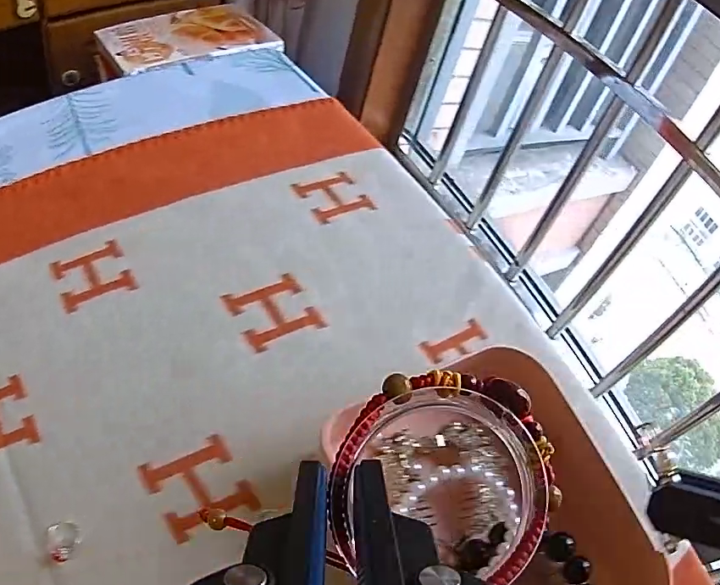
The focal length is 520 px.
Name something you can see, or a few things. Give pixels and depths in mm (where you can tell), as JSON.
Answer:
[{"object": "orange-and-cream blanket", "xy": [79, 365], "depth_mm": 255}, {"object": "tray", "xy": [595, 499], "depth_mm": 244}, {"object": "clear ring", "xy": [63, 539]}, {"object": "red braided bracelet", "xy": [346, 450]}]

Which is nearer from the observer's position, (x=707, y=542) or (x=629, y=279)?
(x=707, y=542)

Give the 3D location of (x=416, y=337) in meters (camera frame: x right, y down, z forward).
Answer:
(0.034, 0.027, 0.314)

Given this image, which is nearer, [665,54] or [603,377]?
[665,54]

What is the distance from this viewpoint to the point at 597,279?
2.206ft

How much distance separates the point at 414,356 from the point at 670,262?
17.81 inches

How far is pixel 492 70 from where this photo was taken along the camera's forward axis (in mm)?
774

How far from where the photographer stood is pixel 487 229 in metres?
0.90

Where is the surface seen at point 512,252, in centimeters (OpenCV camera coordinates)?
(26.0, -7.2, 86.7)

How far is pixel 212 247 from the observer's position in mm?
322

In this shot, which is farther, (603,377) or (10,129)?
(603,377)

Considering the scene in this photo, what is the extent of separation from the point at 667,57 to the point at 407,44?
45.6 centimetres

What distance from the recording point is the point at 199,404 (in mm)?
259

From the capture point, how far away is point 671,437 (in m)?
0.61

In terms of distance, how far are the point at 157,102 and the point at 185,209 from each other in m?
0.14

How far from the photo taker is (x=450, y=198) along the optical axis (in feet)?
3.05

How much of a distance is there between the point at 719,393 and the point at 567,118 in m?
0.43

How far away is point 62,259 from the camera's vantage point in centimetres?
29.2
